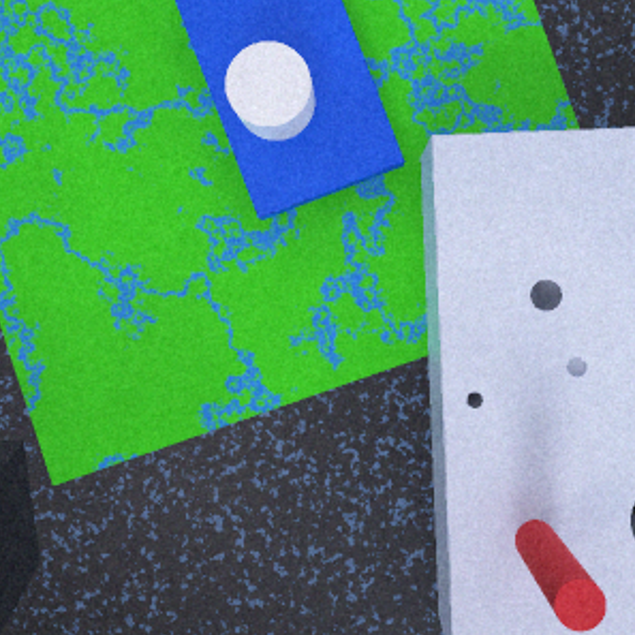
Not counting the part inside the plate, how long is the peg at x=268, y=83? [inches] about 1 in
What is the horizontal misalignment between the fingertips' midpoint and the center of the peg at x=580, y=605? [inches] about 3 in
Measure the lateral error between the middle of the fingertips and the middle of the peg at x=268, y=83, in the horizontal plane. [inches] about 4 in
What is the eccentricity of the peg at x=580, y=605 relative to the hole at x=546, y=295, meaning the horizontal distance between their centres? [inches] about 3 in
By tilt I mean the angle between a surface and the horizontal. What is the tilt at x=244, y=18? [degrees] about 0 deg
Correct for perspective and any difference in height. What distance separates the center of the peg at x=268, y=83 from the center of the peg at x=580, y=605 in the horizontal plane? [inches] about 7 in
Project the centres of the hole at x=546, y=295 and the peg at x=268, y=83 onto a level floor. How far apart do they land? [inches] about 4 in
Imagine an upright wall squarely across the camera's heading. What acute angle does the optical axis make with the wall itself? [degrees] about 4 deg
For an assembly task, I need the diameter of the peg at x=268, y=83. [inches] about 1 in
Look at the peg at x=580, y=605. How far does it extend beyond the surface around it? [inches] about 2 in
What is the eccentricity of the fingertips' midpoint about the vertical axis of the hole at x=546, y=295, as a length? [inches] about 2 in
